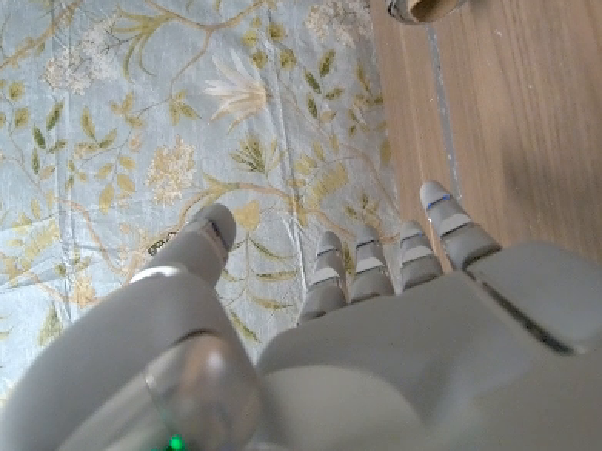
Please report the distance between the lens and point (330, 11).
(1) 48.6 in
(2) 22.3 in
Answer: 2
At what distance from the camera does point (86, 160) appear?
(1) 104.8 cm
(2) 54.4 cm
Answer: 2
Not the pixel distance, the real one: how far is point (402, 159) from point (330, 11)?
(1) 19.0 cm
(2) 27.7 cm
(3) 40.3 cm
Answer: 2
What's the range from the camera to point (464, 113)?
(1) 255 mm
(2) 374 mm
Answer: 1
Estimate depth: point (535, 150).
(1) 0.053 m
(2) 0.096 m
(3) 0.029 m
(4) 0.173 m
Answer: 4
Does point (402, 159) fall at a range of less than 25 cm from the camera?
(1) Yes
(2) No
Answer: 2
